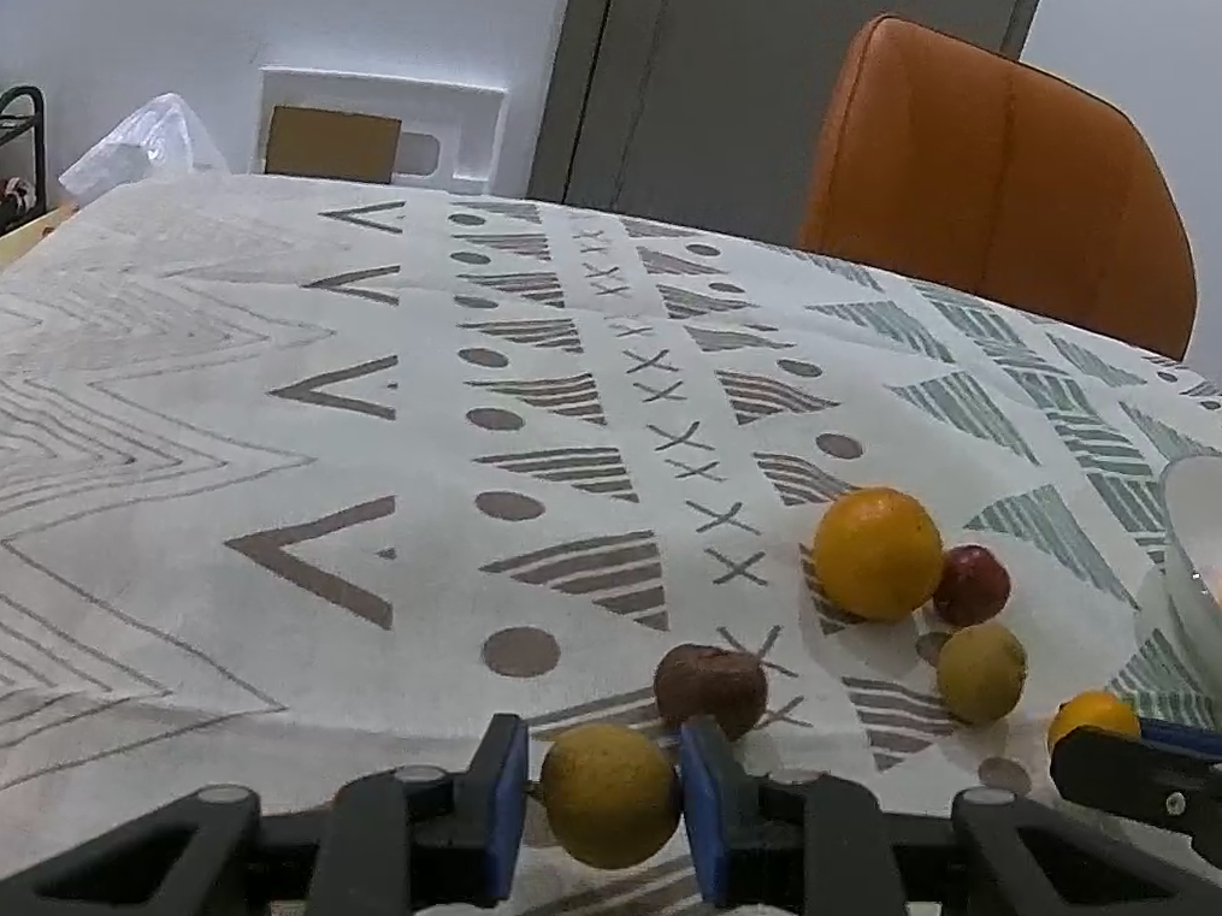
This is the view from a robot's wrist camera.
If the goal is to get the red fruit at (976,586) nearer the photo's vertical midline, should I tap its left or right side?
right
Moving the red fruit at (976,586) and the yellow-green fruit at (608,787) only sideways so that one eclipses the other as seen from the camera, which gets eclipsed, the red fruit at (976,586) or the yellow-green fruit at (608,787)?
the red fruit
Cutting a strip off one side of this photo to lose the red fruit at (976,586) but keep the yellow-green fruit at (608,787), which side should I cut, right or left?
right
If the rule is 'grab the yellow-green fruit at (608,787) unless it is closer to the camera than the red fruit at (976,586)', should the yellow-green fruit at (608,787) be grabbed?
no
